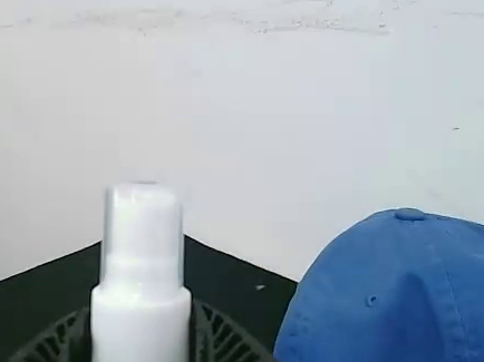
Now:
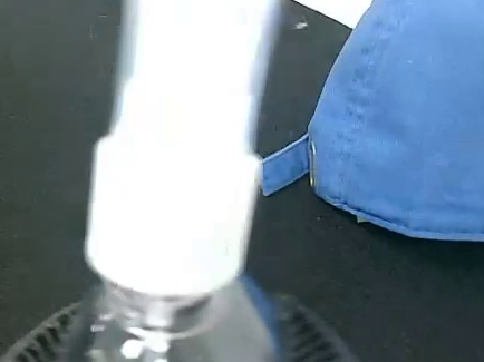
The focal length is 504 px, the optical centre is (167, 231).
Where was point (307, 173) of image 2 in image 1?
out of view
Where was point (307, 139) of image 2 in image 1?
out of view
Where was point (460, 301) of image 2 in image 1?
out of view
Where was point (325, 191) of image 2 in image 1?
out of view
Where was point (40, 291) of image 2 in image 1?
out of view
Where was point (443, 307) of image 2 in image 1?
out of view
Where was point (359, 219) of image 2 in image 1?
out of view
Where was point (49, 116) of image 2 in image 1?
out of view
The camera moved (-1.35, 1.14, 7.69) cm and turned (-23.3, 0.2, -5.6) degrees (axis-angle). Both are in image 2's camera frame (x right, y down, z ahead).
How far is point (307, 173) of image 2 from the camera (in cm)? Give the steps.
In image 1: out of view, so can't triangulate
Estimated depth ≈ 25.8 cm
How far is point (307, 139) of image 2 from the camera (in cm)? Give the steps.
In image 1: out of view, so can't triangulate
Estimated depth ≈ 25.8 cm
